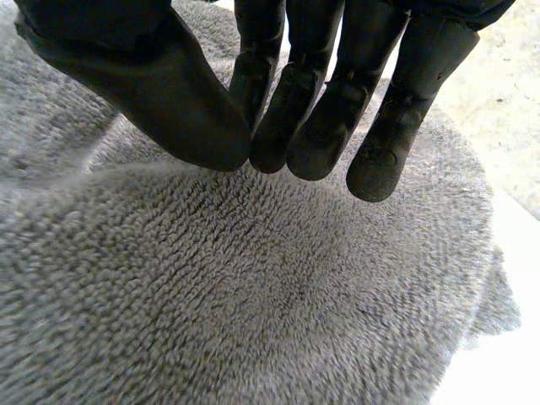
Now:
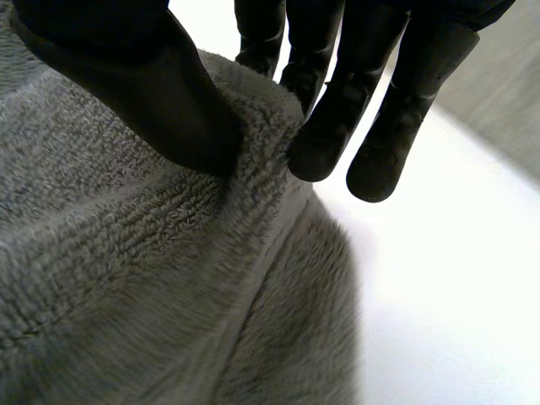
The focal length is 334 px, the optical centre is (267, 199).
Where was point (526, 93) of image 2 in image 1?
out of view
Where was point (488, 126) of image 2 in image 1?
out of view
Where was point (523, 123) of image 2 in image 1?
out of view
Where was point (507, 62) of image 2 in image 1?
out of view
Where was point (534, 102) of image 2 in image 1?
out of view
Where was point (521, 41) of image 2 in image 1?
out of view
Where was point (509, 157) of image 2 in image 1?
out of view
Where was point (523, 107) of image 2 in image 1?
out of view
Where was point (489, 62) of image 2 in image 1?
out of view
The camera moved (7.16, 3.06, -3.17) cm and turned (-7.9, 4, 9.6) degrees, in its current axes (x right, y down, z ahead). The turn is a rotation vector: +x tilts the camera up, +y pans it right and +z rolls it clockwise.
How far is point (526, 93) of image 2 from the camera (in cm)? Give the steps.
Same point in image 1: out of view, so can't triangulate
Depth by eye ≈ 45.3 cm
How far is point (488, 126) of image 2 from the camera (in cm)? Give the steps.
Same point in image 1: out of view, so can't triangulate
Depth by eye ≈ 49.3 cm
